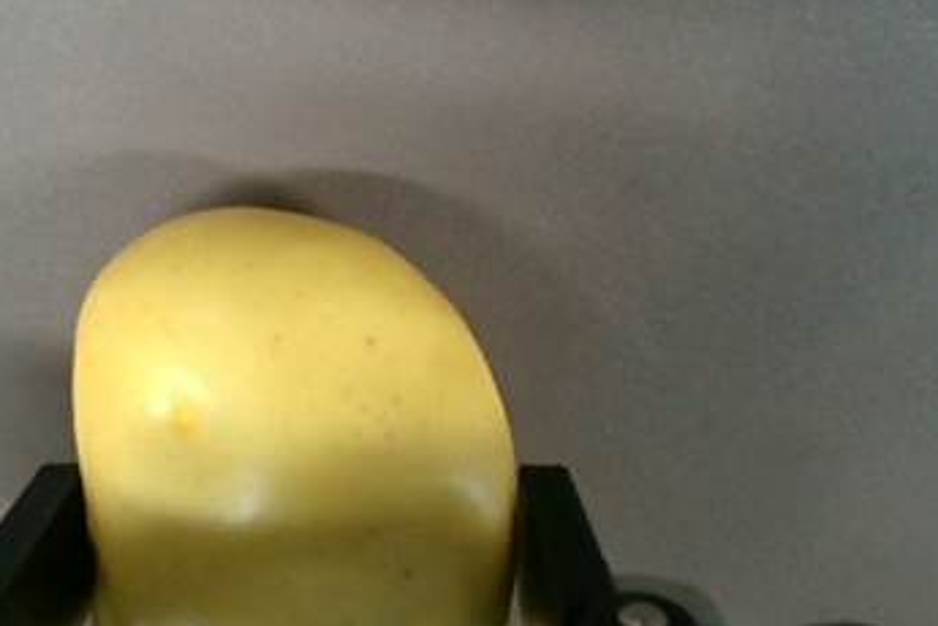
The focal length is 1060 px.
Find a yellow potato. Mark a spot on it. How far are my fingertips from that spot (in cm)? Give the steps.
Where the fingertips would meet: pixel (303, 560), depth ≈ 16.4 cm
Yellow potato: pixel (292, 423), depth ≈ 12.4 cm
Forward = object depth − fingertip depth = 12.4 − 16.4 = -4.0 cm
Right of the fingertips ≈ 0.1 cm
Down from the fingertips ≈ -3.2 cm
Distance = √(forward² + right² + down²) = √((-4.0)² + 0.1² + (-3.2)²) = 5.1 cm
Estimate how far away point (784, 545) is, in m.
0.165
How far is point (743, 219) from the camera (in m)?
0.145
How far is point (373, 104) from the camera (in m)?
0.141
